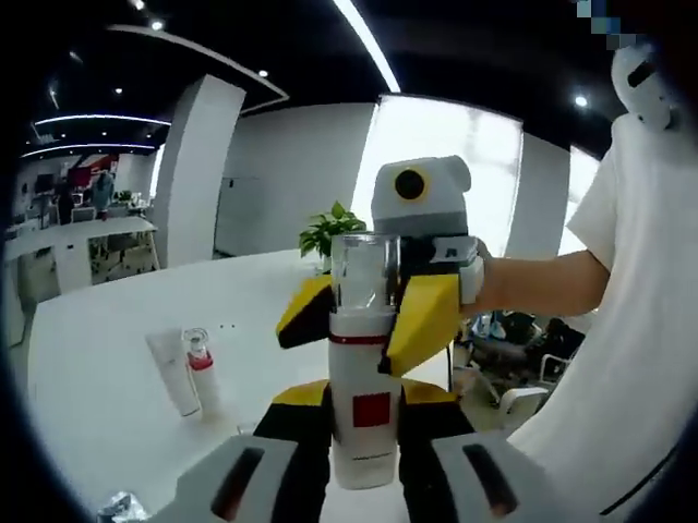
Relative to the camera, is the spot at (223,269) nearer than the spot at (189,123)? Yes.
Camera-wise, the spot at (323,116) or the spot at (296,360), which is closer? spot at (296,360)
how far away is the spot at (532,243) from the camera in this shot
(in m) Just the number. 1.71
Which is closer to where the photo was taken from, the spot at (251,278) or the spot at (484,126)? spot at (251,278)
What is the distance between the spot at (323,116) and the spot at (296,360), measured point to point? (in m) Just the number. 2.92
